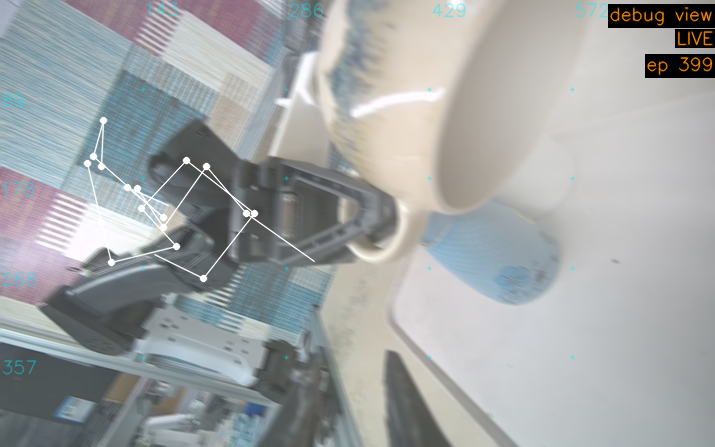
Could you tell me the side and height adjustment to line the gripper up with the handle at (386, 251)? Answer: right: 1.7 cm / up: 1.5 cm
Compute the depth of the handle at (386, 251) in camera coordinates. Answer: 13.3 cm
